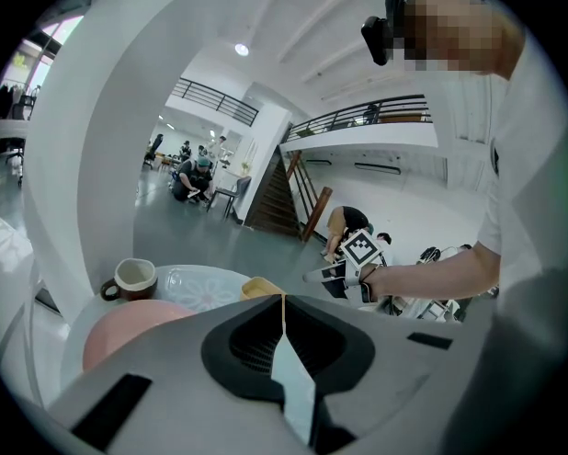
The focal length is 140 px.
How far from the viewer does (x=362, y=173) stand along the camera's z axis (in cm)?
343.1

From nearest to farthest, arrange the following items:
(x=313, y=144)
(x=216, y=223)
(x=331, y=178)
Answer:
(x=216, y=223), (x=313, y=144), (x=331, y=178)

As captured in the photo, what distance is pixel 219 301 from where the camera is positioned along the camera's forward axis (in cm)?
33.7

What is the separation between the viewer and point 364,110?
2.620 metres

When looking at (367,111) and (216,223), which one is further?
(367,111)

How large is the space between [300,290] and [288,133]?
256.93 inches

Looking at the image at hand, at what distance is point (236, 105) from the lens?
163.93 inches

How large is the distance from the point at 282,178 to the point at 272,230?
6.846 ft

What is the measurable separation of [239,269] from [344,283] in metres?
1.105

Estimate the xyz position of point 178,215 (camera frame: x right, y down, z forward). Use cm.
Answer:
(-141.4, -16.2, 160.0)

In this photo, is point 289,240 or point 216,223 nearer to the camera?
point 216,223

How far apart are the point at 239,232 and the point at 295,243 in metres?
1.150

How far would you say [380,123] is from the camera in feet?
6.759

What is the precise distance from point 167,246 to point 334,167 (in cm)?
475.0

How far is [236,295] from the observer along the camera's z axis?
38.7 cm

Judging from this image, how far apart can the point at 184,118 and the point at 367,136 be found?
250.40 inches

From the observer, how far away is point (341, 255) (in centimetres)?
251.4

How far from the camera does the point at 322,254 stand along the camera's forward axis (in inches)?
106.98

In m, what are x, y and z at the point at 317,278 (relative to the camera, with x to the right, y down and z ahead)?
(0.083, 0.127, 0.325)

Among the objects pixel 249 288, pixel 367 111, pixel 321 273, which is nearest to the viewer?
pixel 321 273

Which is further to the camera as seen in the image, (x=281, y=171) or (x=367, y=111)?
(x=281, y=171)

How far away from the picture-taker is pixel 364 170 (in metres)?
3.390

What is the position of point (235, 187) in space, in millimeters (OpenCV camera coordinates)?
(-939, -791, 2563)
